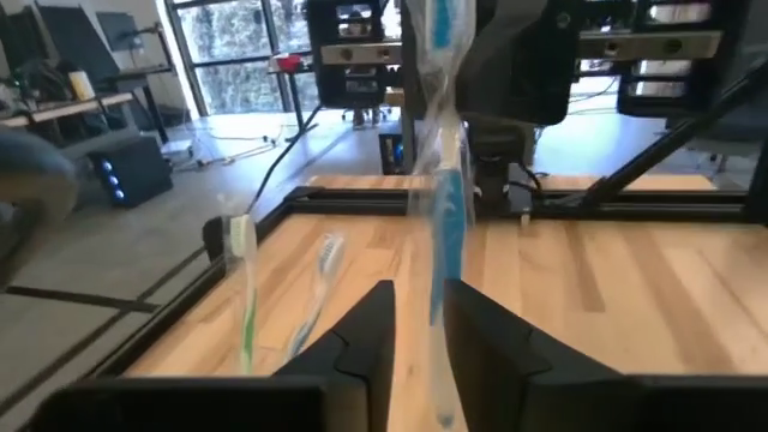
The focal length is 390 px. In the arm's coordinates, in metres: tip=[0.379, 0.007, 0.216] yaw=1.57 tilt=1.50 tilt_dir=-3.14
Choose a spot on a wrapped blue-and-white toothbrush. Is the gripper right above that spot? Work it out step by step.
Wrapped blue-and-white toothbrush: pixel (443, 216)
Going straight down, the gripper lands: below the picture
Gap right in the picture ≈ 0.009 m
Gap up in the picture ≈ 0.015 m
Picture right, in the arm's axes = (cos(yaw), sin(yaw)) = (cos(1.57), sin(1.57)) = (0.001, 1.000)
Picture up, in the arm's axes = (-sin(yaw), cos(yaw)) = (-1.000, 0.001)
Move = gap right × picture right + gap up × picture up = 0.009 × (0.001, 1.000) + 0.015 × (-1.000, 0.001) = (-0.015, 0.009) m
New position = tip + move = (0.379, 0.007) + (-0.015, 0.009) = (0.364, 0.016) m
Length of the move = √((-0.015)² + 0.009²) = 0.017 m
Lined up (within 0.02 m)? 0.017 < 0.02, so yes
